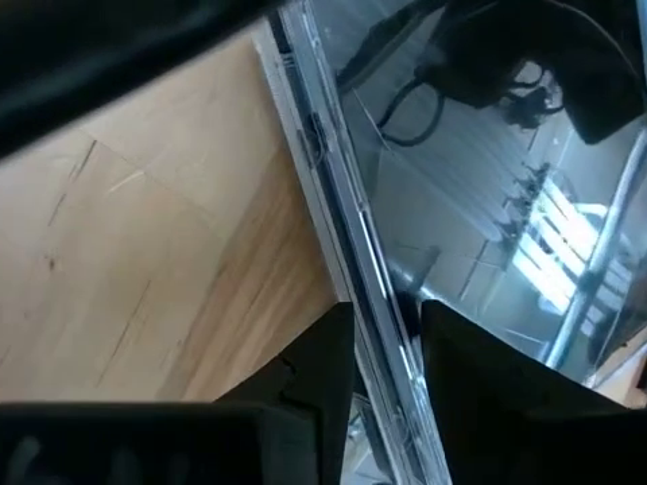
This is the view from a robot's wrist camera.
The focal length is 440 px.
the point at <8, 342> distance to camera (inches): 3.9
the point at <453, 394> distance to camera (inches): 3.2
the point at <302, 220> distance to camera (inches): 5.0
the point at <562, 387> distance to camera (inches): 2.4
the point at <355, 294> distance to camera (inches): 4.6
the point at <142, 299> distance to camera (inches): 4.3
